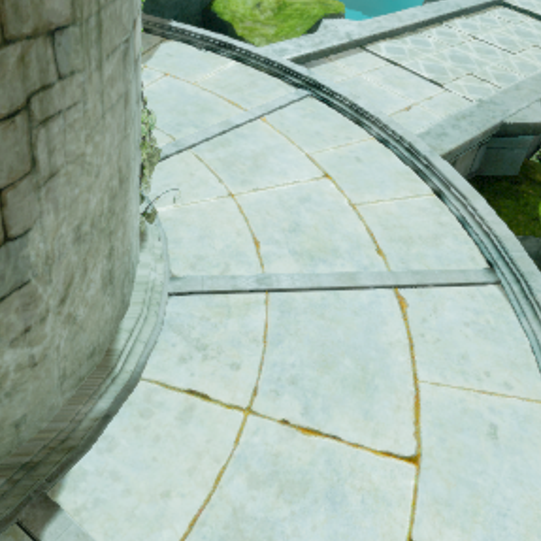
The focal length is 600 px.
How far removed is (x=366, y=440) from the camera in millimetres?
5313

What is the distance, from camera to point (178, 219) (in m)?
7.03

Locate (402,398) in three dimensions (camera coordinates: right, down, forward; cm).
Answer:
(119, 110, 565)

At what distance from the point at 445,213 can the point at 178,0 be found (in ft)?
26.8

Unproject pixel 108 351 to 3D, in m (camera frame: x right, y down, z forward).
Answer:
(-1.38, 0.65, 5.39)

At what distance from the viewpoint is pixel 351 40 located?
448 inches

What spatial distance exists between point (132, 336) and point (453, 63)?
9.19 meters

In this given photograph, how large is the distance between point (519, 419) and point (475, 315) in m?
1.21

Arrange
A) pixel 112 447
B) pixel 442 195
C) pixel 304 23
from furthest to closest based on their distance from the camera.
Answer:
pixel 304 23, pixel 442 195, pixel 112 447

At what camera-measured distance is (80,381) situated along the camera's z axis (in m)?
5.09

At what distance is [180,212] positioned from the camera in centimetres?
713

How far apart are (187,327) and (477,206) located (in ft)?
13.4

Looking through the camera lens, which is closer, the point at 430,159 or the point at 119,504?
the point at 119,504

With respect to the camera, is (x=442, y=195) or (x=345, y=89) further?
(x=345, y=89)

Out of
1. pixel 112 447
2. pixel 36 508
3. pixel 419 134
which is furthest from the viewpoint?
pixel 419 134

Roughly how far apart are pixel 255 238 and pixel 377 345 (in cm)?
187

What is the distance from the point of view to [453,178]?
26.4 ft

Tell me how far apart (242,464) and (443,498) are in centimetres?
159

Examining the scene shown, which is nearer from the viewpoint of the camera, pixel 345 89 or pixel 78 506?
pixel 78 506

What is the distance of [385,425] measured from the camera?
5435mm

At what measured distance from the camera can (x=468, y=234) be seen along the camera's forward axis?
7.48 m

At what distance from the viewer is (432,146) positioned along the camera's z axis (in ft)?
28.6

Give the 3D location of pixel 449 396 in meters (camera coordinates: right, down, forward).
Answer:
(1.64, 1.10, 5.72)
